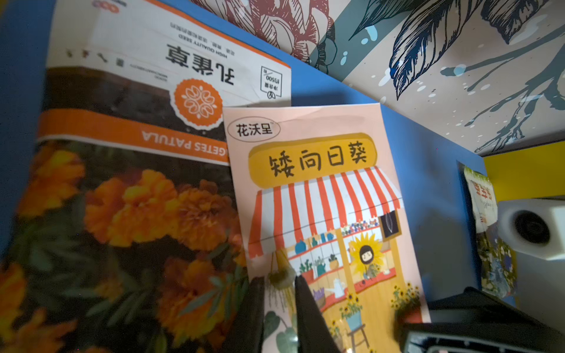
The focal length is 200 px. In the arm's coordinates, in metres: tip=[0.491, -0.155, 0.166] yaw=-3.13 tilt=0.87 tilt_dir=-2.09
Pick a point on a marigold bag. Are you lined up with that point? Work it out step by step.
Marigold bag: at (122, 199)
Where the gripper would land, going straight down: (275, 282)
Error right in the picture ≈ -0.067 m
Error up in the picture ≈ 0.035 m
Picture right, in the arm's axes = (cos(yaw), sin(yaw)) = (cos(-3.13), sin(-3.13)) = (-1.000, -0.012)
Picture up, in the arm's axes = (-sin(yaw), cos(yaw)) = (0.012, -1.000)
Move = error right * picture right + error up * picture up = -0.067 * (-1.000, -0.012) + 0.035 * (0.012, -1.000) = (0.067, -0.034) m
Target = tip + move = (0.491, -0.155) + (0.067, -0.034) = (0.558, -0.189) m
Length of the move = sqrt(0.067^2 + (-0.034)^2) = 0.075 m
Lined up (within 0.02 m)? 0.075 >= 0.02, so no
